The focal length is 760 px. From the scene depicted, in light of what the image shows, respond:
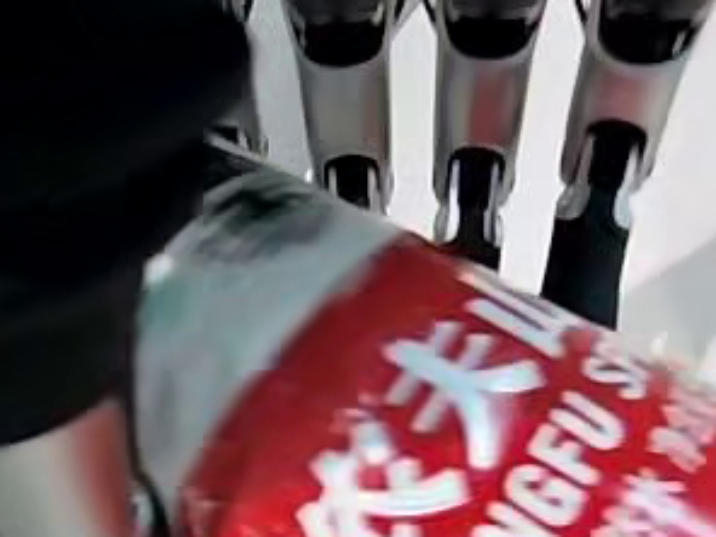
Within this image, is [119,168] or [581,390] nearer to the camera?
[119,168]

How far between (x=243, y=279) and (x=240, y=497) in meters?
0.027

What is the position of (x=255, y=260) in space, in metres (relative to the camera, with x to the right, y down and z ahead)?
(-0.013, -0.001, 0.097)

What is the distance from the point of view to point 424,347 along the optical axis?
0.088 meters

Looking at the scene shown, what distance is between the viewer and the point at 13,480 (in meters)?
0.069

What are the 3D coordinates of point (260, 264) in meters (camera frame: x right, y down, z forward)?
(-0.012, 0.000, 0.096)

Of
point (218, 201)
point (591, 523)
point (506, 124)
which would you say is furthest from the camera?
point (506, 124)

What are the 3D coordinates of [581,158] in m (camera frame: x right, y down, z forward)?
(0.037, -0.018, 0.130)

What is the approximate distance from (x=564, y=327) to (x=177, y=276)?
0.159ft

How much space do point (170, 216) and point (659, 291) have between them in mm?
174

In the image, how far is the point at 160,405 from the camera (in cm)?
9.0

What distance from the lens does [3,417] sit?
6.4cm

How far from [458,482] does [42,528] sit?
4.4 centimetres

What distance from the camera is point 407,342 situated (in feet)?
0.289

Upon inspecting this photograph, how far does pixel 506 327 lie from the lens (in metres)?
0.090

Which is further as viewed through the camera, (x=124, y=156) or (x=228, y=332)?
(x=228, y=332)

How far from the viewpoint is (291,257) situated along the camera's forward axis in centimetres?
9.7

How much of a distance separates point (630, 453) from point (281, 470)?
0.124 feet

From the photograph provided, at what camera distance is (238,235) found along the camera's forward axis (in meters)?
0.099

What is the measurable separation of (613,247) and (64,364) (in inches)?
3.93

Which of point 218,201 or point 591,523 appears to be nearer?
point 591,523

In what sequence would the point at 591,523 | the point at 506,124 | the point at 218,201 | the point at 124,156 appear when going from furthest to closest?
the point at 506,124, the point at 218,201, the point at 591,523, the point at 124,156

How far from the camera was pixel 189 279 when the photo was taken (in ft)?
0.313
